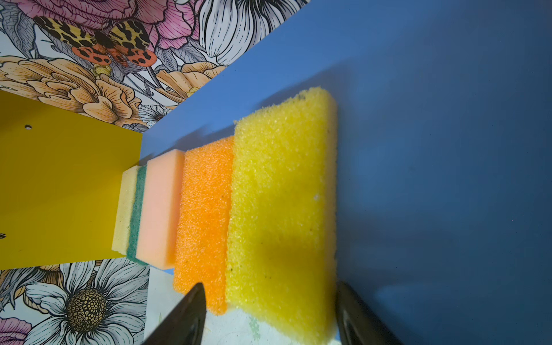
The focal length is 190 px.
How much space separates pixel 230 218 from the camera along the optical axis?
0.438 ft

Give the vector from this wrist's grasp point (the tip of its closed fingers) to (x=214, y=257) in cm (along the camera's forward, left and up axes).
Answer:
(4.5, 3.9, 0.0)

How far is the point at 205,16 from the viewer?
0.284 meters

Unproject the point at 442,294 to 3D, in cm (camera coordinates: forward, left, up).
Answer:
(7.4, -6.6, -4.0)

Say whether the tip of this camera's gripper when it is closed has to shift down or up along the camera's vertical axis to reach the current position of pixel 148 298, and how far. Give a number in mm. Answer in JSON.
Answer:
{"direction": "down", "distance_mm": 269}

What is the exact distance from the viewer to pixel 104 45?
326mm

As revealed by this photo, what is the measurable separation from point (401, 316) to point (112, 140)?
1.343 feet

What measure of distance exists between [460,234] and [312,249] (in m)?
0.057

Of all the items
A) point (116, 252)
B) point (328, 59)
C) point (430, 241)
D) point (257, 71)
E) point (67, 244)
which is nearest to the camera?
point (430, 241)

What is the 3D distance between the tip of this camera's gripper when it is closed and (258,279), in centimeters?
1.9

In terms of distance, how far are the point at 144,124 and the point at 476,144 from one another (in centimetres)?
68.1

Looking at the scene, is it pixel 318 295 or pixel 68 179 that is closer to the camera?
pixel 318 295

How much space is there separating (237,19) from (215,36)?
1.86 inches

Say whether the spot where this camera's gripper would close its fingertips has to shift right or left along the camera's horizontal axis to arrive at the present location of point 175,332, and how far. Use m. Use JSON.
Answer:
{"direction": "left", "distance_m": 0.030}

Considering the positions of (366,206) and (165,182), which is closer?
(366,206)

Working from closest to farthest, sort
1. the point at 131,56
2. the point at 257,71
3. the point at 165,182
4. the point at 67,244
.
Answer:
the point at 257,71, the point at 165,182, the point at 67,244, the point at 131,56

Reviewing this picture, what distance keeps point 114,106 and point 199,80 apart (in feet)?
0.844

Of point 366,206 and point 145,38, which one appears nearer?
point 366,206

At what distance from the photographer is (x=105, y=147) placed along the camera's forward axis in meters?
0.308

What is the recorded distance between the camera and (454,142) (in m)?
0.078

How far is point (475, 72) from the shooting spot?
0.077 m

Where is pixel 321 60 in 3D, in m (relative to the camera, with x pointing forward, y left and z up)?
(0.124, -0.033, 0.074)

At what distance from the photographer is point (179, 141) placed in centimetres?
24.7

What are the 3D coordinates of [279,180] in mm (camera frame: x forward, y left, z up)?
(111, -5, 1)

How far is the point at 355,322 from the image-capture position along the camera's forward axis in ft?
0.227

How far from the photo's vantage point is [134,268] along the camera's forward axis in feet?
1.991

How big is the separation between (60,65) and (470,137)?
585 mm
